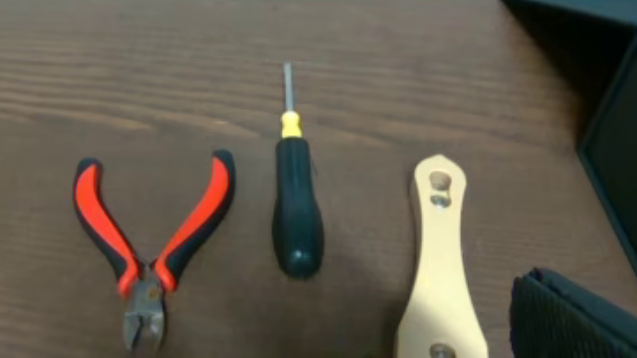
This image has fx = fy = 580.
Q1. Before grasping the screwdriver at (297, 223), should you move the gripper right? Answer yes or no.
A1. yes

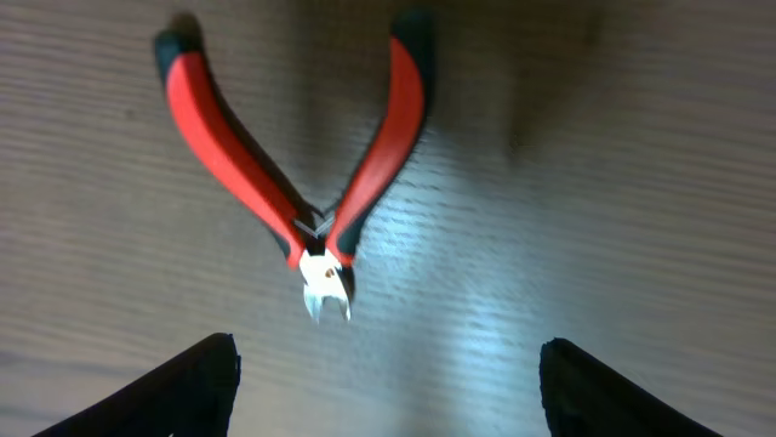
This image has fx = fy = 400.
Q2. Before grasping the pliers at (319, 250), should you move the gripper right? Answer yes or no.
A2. no

